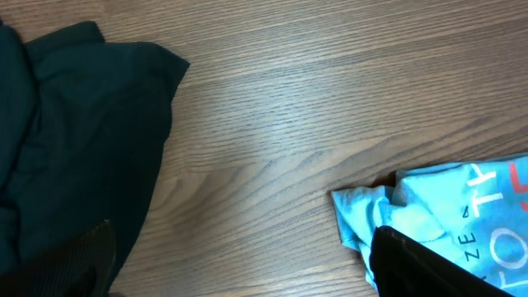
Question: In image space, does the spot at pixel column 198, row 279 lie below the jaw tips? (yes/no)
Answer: Yes.

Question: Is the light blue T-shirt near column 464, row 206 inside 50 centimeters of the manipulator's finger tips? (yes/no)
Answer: Yes.

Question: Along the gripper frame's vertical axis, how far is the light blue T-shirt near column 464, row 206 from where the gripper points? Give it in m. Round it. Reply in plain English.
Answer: In the tool frame, the vertical correction needed to align with the light blue T-shirt near column 464, row 206 is 0.13 meters down.

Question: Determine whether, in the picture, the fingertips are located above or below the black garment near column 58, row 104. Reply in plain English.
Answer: The fingertips appear below the black garment near column 58, row 104 in the picture.

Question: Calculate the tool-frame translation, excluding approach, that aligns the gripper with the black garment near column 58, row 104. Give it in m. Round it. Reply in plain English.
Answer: The sideways and vertical offset from the gripper's axis to the black garment near column 58, row 104 is 0.17 meters left and 0.03 meters down.

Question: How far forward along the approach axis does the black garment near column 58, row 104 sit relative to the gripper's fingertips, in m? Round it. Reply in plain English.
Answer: Only counting the approach direction, the black garment near column 58, row 104 is forward of the fingertip plane by 0.19 meters.

